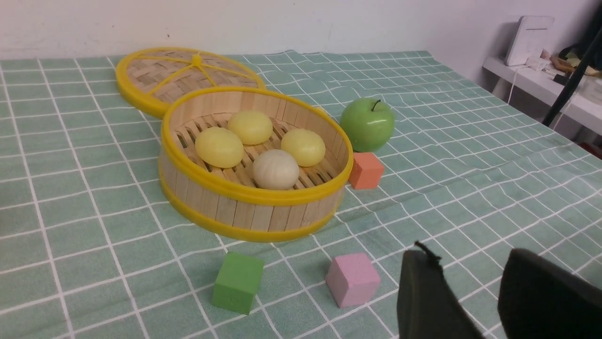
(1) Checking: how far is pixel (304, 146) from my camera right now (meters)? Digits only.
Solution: 0.503
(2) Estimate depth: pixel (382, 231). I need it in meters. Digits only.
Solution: 0.492
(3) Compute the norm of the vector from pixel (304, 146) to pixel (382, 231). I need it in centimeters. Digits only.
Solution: 13.4
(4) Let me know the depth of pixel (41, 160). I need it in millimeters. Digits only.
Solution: 451
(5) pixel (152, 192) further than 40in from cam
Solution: no
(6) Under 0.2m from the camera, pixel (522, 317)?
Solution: yes
